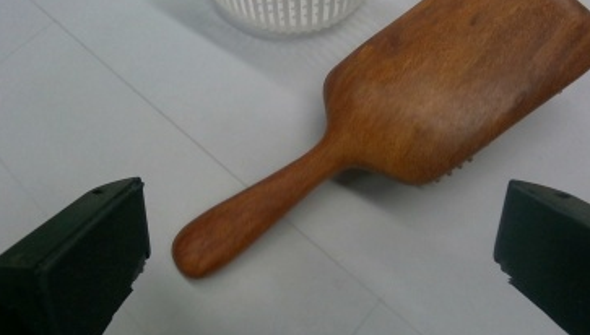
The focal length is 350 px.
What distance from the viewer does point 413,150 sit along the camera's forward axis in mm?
166

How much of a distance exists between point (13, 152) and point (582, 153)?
1.133 feet

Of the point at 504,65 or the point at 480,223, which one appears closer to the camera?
the point at 504,65

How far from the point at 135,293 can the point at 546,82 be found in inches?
9.04

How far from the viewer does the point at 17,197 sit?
0.700 ft

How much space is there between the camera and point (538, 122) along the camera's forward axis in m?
0.208

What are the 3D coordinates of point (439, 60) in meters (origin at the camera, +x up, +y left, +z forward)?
(0.051, -0.070, 0.172)

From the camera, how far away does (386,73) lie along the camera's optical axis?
0.582ft

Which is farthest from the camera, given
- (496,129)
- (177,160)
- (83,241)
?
(177,160)

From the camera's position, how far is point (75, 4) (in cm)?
27.2

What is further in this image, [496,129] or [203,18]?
[203,18]

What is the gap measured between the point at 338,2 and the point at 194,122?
0.118 metres

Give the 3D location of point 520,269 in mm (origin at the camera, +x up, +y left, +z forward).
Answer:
(-25, -54, 86)

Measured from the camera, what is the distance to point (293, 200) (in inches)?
7.11

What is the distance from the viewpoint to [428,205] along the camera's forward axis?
0.194m

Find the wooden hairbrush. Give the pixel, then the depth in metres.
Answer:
(397, 130), 0.168 metres

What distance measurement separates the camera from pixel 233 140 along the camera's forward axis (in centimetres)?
21.8

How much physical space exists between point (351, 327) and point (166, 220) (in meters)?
0.116
